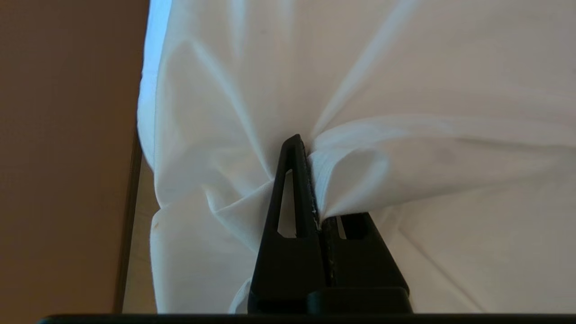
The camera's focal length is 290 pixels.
pixel 64,188 observed depth (inches): 40.1
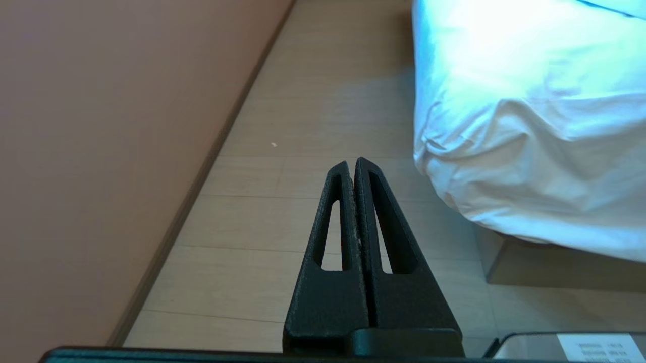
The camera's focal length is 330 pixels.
pixel 111,243 observed depth (inches): 29.6
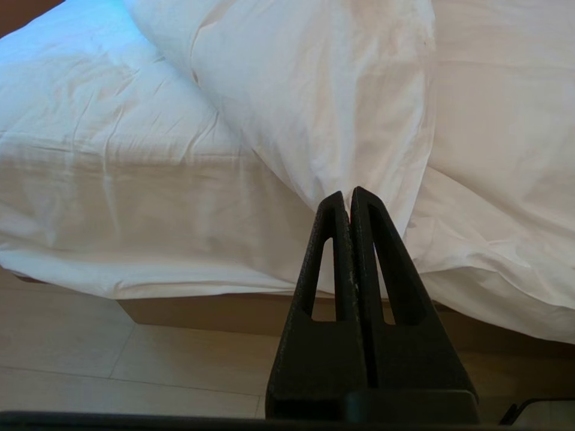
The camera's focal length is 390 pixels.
pixel 469,79 observed depth (inches): 15.3
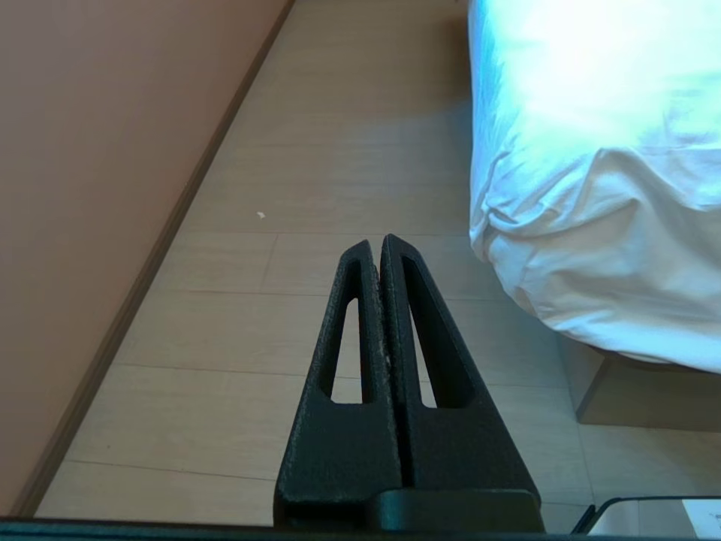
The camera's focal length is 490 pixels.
pixel 676,355 observed depth (inches): 20.9
